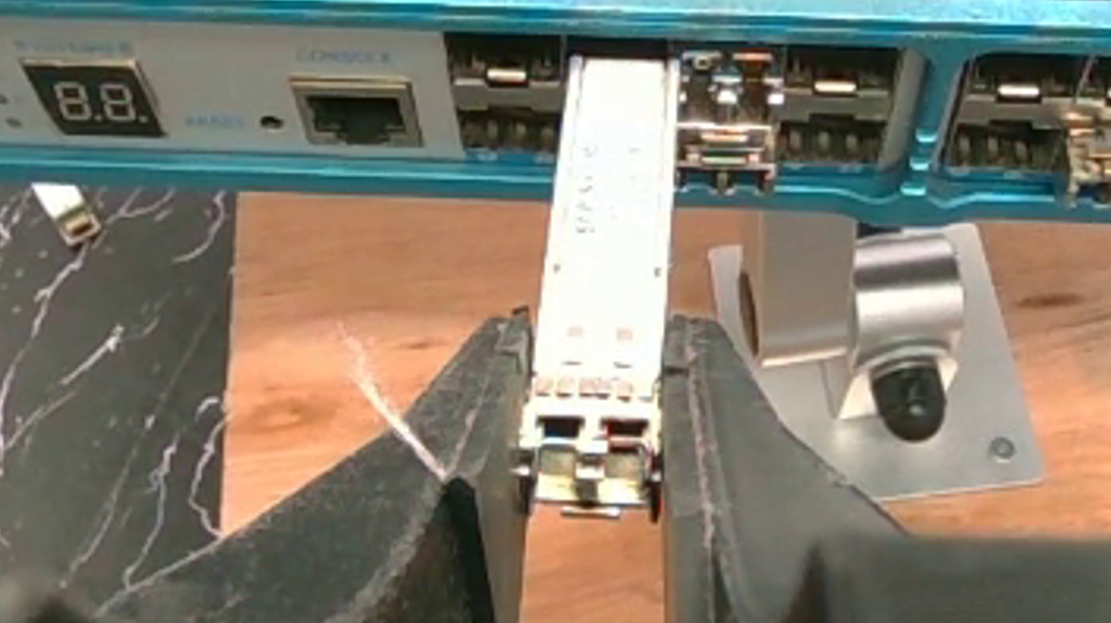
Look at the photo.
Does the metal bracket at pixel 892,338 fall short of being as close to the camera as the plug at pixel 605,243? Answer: yes
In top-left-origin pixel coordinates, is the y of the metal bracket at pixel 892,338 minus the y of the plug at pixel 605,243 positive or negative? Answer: positive
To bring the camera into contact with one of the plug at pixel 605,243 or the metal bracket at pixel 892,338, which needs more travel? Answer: the metal bracket
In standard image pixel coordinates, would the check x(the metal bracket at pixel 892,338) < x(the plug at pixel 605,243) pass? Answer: no
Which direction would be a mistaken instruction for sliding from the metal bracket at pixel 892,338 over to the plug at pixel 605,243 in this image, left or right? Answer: right
